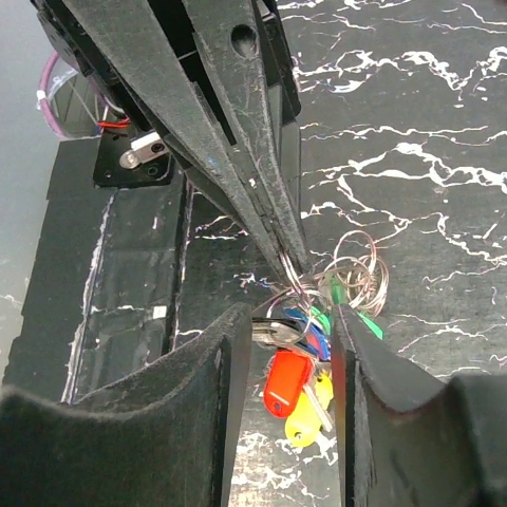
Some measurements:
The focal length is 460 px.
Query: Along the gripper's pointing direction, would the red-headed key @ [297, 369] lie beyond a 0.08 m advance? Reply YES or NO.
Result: NO.
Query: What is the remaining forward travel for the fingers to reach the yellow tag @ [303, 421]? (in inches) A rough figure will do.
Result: 1
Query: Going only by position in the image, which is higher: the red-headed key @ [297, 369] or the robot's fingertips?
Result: The robot's fingertips.
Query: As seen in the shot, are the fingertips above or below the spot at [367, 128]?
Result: Below.
